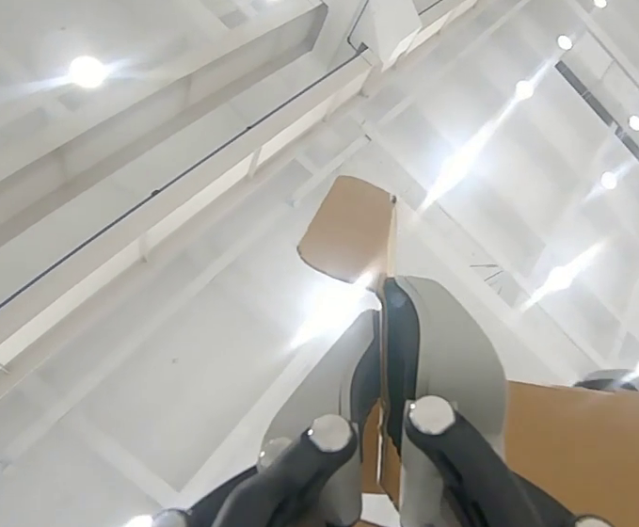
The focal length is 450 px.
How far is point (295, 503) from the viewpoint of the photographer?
74mm

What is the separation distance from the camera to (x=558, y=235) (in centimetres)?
472.2

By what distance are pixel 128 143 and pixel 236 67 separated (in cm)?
121.0

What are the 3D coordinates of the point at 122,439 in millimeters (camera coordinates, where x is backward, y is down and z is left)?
(-3358, 1296, 1436)

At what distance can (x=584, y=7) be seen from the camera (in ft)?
19.740

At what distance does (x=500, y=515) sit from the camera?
64 millimetres

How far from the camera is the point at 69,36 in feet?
12.078

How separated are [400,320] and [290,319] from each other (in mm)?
3847

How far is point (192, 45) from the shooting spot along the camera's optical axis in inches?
156.41

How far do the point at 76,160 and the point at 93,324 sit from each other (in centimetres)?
122.5

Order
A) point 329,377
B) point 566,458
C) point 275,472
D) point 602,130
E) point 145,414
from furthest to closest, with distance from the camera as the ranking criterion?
point 602,130 → point 145,414 → point 566,458 → point 329,377 → point 275,472

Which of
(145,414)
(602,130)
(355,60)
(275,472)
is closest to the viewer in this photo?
(275,472)

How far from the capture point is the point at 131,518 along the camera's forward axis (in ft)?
10.390

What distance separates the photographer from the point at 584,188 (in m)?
4.984

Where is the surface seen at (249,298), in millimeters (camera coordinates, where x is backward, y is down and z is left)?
(-3931, 292, 540)

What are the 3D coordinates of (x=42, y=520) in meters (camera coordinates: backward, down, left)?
(-3.033, 1.754, 1.895)

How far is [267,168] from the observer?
4354 mm

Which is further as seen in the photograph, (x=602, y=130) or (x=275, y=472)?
(x=602, y=130)

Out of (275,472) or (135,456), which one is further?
(135,456)

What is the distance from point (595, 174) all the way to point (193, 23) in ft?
14.965

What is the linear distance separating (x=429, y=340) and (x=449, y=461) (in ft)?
0.100

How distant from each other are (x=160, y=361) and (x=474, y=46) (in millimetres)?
4945

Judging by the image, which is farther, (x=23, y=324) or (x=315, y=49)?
(x=315, y=49)
